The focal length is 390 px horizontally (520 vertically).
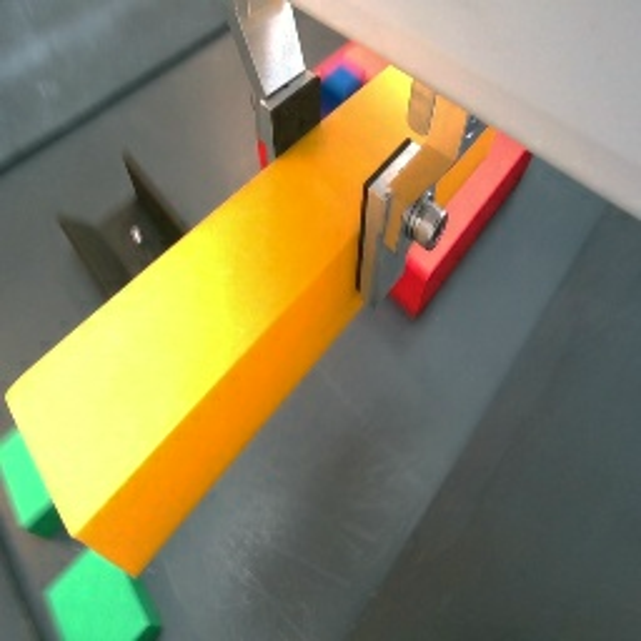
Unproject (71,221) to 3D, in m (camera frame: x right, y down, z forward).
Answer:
(-0.261, -0.080, 0.418)

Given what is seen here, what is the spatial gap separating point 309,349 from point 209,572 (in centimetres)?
22.8

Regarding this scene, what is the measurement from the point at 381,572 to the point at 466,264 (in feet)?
0.848

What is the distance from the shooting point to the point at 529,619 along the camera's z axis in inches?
8.62

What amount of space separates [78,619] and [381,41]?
1.053 feet

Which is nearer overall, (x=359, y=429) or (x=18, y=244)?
(x=359, y=429)

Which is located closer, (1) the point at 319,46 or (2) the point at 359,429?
(2) the point at 359,429

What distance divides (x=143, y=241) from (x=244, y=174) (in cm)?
13.5

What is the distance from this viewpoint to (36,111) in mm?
509

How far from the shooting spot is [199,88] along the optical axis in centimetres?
55.8

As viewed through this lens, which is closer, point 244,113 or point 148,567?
point 148,567

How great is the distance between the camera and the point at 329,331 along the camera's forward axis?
0.492 feet

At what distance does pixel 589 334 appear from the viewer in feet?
1.104

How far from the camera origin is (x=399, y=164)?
121 millimetres

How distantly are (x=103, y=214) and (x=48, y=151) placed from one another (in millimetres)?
127

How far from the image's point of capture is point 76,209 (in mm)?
461

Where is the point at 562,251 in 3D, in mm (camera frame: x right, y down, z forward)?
(281, -58, 438)

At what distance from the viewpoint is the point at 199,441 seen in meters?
0.113

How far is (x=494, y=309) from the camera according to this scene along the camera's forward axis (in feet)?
1.332

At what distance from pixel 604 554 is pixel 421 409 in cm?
16.0

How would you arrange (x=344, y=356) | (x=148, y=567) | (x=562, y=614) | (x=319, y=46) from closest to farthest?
(x=562, y=614), (x=148, y=567), (x=344, y=356), (x=319, y=46)

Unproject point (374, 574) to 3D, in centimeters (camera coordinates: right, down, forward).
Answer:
(4.8, 14.9, 30.4)

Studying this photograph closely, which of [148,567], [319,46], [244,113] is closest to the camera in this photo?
[148,567]
